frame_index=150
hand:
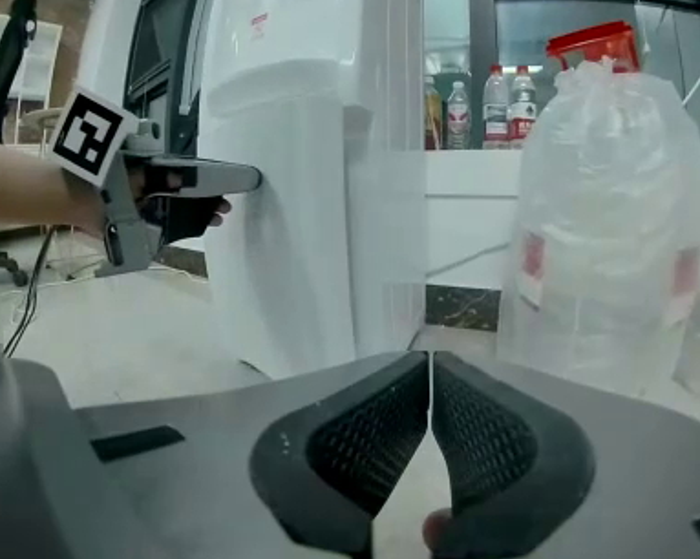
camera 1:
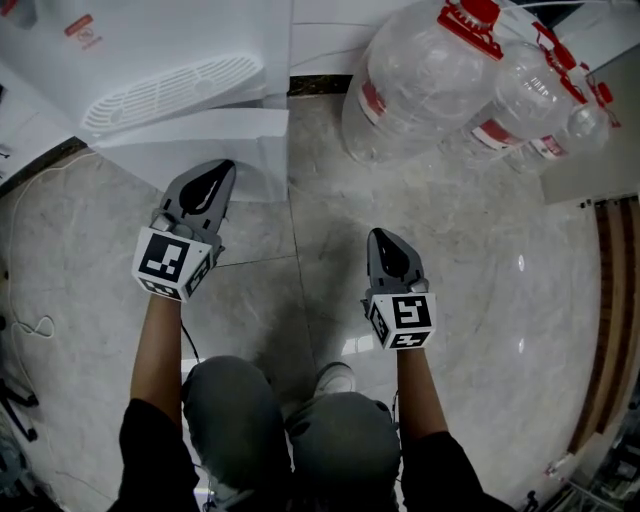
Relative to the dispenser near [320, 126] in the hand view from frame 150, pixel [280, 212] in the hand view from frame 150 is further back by 6.2 cm.
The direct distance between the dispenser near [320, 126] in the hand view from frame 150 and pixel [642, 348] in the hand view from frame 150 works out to 45.1 cm.
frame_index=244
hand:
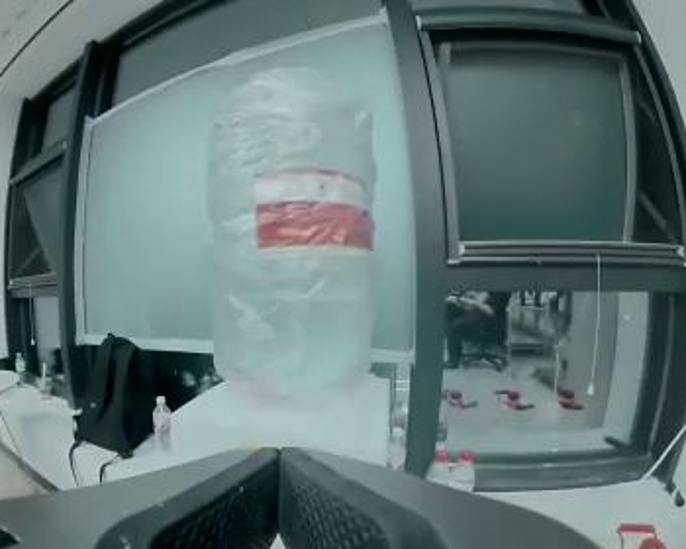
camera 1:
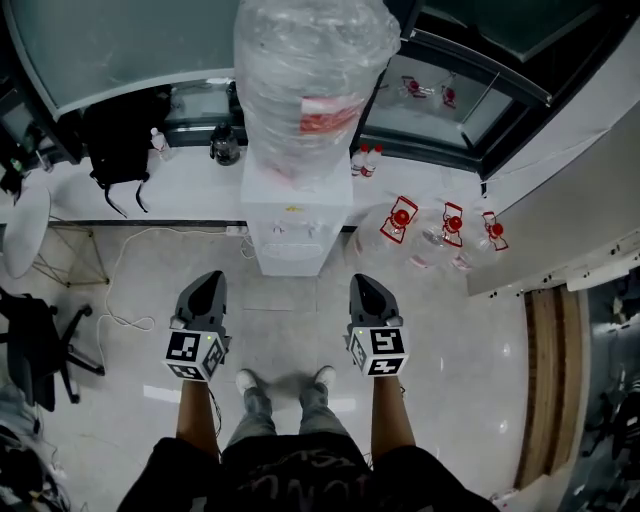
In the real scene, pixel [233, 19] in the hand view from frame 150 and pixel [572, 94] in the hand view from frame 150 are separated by 52.8 cm, point to point.
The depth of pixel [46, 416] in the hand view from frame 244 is 90.6 cm.
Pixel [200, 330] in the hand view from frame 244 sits 104.8 cm from the camera.
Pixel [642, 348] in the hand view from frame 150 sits 20.2 cm from the camera.
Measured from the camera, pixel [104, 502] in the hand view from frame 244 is 4.6 cm away.
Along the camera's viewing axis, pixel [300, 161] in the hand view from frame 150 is 31.3 cm out.
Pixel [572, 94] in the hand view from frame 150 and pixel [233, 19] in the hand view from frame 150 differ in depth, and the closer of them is pixel [572, 94] in the hand view from frame 150.
